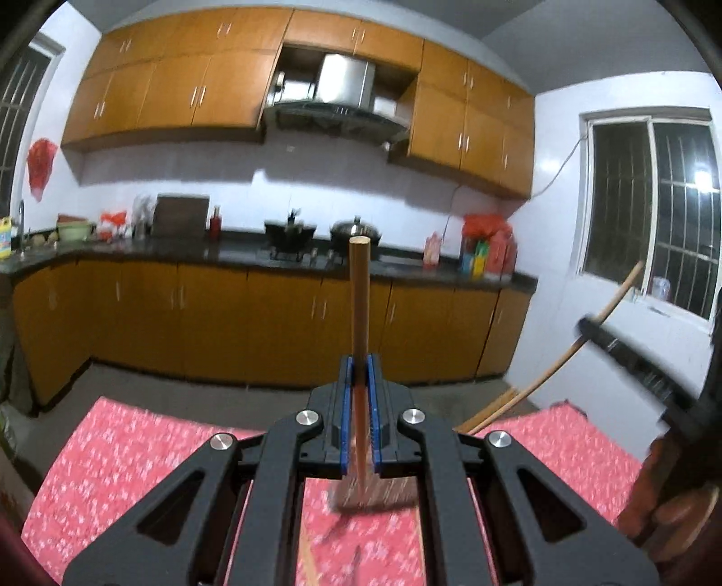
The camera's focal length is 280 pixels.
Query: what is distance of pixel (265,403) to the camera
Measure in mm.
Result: Roughly 1399 mm.
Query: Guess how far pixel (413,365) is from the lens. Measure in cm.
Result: Roughly 170.7 cm.
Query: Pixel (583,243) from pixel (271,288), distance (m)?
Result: Roughly 2.039 m.
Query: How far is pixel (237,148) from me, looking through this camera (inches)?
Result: Roughly 62.6 in.
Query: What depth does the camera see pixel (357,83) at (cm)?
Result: Roughly 137.9 cm.
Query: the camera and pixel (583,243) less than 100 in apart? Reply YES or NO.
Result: YES.
